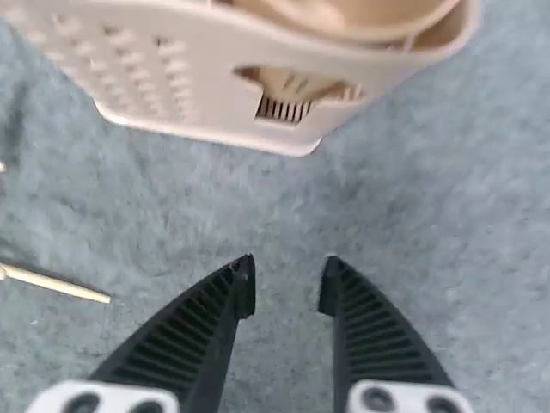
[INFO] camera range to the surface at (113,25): 0.117 m
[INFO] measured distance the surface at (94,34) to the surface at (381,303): 0.120 m
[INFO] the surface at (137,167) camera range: 0.239 m
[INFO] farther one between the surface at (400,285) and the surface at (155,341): the surface at (400,285)
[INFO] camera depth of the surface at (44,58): 0.237 m
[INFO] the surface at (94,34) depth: 0.125 m
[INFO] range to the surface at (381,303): 0.108 m
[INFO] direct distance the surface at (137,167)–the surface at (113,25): 0.131 m
